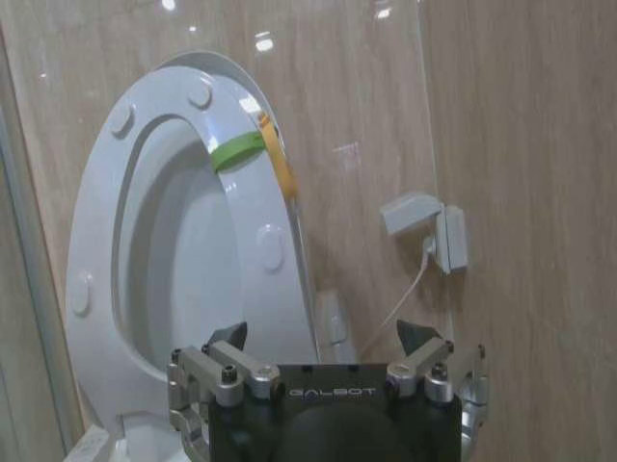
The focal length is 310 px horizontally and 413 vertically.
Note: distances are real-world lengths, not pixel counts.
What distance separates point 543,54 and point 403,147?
17.33 inches

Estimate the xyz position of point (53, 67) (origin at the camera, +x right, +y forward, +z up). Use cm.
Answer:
(-69.6, 85.7, 33.7)

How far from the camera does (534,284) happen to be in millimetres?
427

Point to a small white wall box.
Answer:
(443, 241)

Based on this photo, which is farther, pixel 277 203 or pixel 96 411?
pixel 96 411

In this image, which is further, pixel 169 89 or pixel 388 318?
pixel 388 318

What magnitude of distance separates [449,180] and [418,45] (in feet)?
0.92

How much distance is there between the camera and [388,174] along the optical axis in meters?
0.80

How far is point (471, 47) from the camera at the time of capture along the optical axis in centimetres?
52.8

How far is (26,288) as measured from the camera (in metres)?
0.87

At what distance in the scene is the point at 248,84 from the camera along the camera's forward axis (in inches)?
19.97

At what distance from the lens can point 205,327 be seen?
0.55 metres

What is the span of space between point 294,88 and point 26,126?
0.75 meters

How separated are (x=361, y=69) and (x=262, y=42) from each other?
0.854 ft

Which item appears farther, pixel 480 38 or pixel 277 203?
pixel 480 38

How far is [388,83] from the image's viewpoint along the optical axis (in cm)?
79.6

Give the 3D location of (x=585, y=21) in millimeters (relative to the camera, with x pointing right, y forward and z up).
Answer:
(262, 296, 150)

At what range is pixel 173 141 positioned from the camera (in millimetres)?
526
